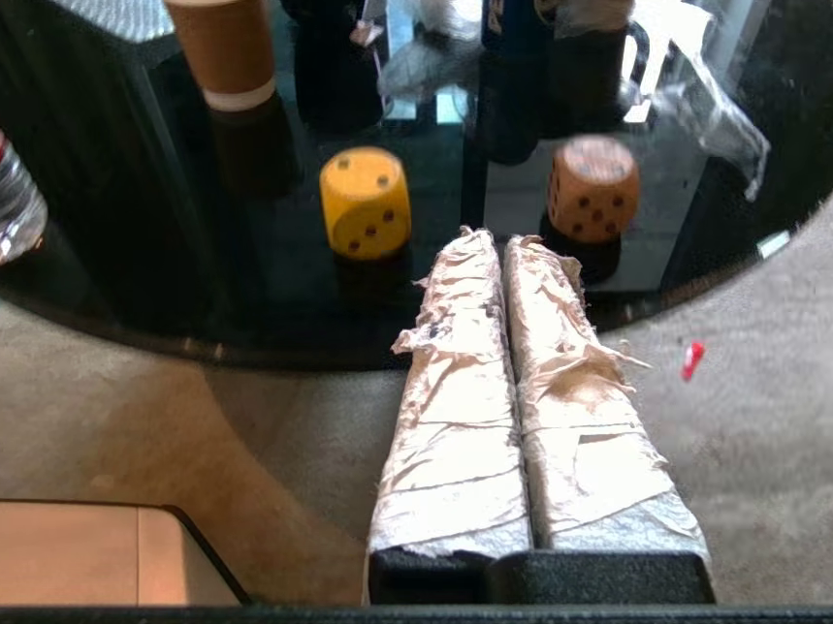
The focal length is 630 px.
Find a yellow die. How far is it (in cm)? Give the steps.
Location: (363, 185)
Edges: (357, 147), (373, 259)
Apparent size = √((373 − 357)² + (259 − 147)²) = 113 px
Actual size ≈ 7.0 cm
Distance from the camera = focal length × actual size ÷ apparent size = 630 × 7.0 ÷ 113 = 39.0 cm
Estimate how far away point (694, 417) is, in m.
0.800
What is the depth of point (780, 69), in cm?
55.7
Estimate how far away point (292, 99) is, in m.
0.515
